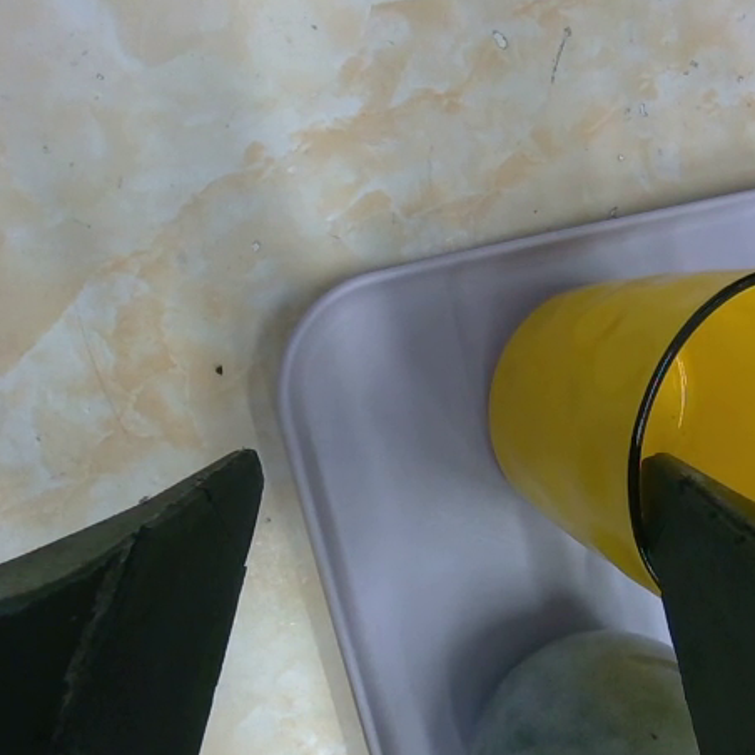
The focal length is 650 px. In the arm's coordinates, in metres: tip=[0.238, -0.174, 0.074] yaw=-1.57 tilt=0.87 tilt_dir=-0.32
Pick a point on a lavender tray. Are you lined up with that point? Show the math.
Lavender tray: at (390, 488)
Spot straight below the gripper: (387, 438)
Offset right in the picture ≈ 0.001 m
Offset up in the picture ≈ -0.016 m
Picture right, in the arm's axes = (cos(yaw), sin(yaw)) = (cos(-1.57), sin(-1.57)) = (0.001, -1.000)
Picture up, in the arm's axes = (-sin(yaw), cos(yaw)) = (1.000, 0.001)
Move = offset right × picture right + offset up × picture up = 0.001 × (0.001, -1.000) + (-0.016) × (1.000, 0.001) = (-0.016, -0.001) m
New position = tip + move = (0.238, -0.174) + (-0.016, -0.001) = (0.222, -0.175) m
Distance to move = √((-0.016)² + (-0.001)²) = 0.016 m
Lined up (within 0.02 m)? 0.016 < 0.02, so yes
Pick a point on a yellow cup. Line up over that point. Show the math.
Yellow cup: at (689, 420)
Spot straight below the gripper: (387, 438)
Offset right in the picture ≈ 0.107 m
Offset up in the picture ≈ 0.002 m
Picture right, in the arm's axes = (cos(yaw), sin(yaw)) = (cos(-1.57), sin(-1.57)) = (0.001, -1.000)
Picture up, in the arm's axes = (-sin(yaw), cos(yaw)) = (1.000, 0.001)
Move = offset right × picture right + offset up × picture up = 0.107 × (0.001, -1.000) + 0.002 × (1.000, 0.001) = (0.002, -0.107) m
New position = tip + move = (0.238, -0.174) + (0.002, -0.107) = (0.240, -0.281) m
Distance to move = √(0.002² + (-0.107)²) = 0.107 m
Lined up before moving (within 0.02 m)? 0.107 ≥ 0.02, so no
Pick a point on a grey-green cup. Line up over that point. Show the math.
Grey-green cup: at (622, 720)
Spot straight below the gripper: (387, 438)
Offset right in the picture ≈ 0.051 m
Offset up in the picture ≈ -0.073 m
Picture right, in the arm's axes = (cos(yaw), sin(yaw)) = (cos(-1.57), sin(-1.57)) = (0.001, -1.000)
Picture up, in the arm's axes = (-sin(yaw), cos(yaw)) = (1.000, 0.001)
Move = offset right × picture right + offset up × picture up = 0.051 × (0.001, -1.000) + (-0.073) × (1.000, 0.001) = (-0.073, -0.051) m
New position = tip + move = (0.238, -0.174) + (-0.073, -0.051) = (0.165, -0.225) m
Distance to move = √((-0.073)² + (-0.051)²) = 0.089 m
Lined up before moving (within 0.02 m)? 0.089 ≥ 0.02, so no
